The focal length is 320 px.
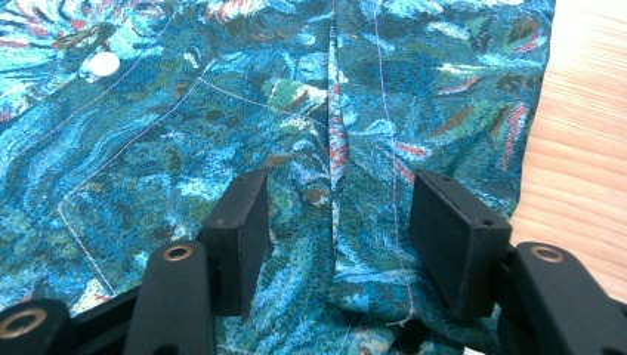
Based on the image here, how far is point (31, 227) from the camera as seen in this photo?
0.097 m

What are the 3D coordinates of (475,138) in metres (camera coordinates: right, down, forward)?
(0.053, -0.013, 0.105)

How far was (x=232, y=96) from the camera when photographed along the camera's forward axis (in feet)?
0.441

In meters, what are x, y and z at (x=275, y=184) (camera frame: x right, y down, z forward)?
(-0.012, 0.002, 0.103)

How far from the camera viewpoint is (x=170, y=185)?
105mm

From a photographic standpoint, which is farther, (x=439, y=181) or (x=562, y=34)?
(x=562, y=34)

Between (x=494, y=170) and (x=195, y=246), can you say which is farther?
(x=494, y=170)

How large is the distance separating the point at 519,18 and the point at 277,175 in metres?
0.137

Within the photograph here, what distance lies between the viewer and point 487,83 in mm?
124

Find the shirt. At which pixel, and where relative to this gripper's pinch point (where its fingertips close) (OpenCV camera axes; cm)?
(222,111), offset (-4.5, -3.3, 1.6)

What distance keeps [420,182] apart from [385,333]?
4.0 cm

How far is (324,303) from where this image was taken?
86mm

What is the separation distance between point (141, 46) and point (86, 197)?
0.088m

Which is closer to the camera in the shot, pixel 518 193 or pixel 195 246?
pixel 195 246

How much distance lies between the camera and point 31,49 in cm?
15.4

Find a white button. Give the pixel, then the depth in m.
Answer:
(99, 64), 0.148 m

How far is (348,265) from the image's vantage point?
0.289 feet

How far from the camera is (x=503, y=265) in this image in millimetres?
66
